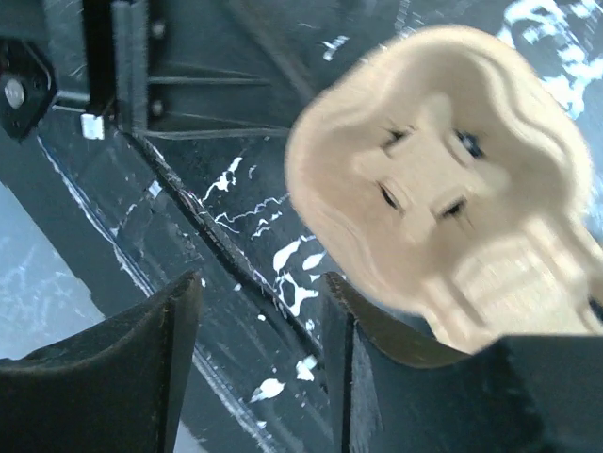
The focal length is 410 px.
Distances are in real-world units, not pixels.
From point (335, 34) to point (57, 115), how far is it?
8.99 inches

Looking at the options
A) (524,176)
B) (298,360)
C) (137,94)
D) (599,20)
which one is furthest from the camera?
(298,360)

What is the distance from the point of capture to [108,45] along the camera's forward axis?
0.135m

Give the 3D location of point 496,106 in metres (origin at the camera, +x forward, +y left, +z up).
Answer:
(0.157, -0.073, 0.045)

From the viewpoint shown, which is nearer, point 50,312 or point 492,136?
point 492,136

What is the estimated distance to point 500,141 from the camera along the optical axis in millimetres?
170

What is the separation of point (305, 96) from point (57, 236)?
10.44 inches

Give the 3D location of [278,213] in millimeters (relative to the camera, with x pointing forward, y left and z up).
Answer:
(263, 15, 8)

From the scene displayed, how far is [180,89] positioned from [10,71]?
0.250 metres

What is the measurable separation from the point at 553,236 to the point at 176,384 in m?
0.147

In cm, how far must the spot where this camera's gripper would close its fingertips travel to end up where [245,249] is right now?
12.8

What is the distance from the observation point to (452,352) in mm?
78

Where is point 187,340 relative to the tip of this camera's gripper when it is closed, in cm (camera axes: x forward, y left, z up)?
(-2.5, 1.9, -1.6)

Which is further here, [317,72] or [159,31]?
[317,72]

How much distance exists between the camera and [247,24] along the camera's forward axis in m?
0.146

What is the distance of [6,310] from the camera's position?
1.196ft

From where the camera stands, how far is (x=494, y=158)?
18.6cm

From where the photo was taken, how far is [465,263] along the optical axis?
0.568 feet

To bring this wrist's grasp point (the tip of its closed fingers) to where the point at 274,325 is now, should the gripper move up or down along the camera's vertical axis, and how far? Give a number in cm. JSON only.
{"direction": "down", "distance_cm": 4.8}

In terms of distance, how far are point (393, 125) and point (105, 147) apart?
0.729 ft

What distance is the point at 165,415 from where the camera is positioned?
9.9 centimetres

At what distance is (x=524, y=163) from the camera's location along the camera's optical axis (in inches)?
6.60

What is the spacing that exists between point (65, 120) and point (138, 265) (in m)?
0.129

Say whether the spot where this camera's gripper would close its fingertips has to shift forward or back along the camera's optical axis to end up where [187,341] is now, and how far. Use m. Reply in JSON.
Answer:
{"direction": "back", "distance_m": 0.025}

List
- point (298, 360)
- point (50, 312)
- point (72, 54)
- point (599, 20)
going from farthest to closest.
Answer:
point (50, 312) > point (298, 360) > point (599, 20) > point (72, 54)

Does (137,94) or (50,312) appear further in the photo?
(50,312)

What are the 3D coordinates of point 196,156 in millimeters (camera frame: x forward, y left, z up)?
(275, 72, 48)
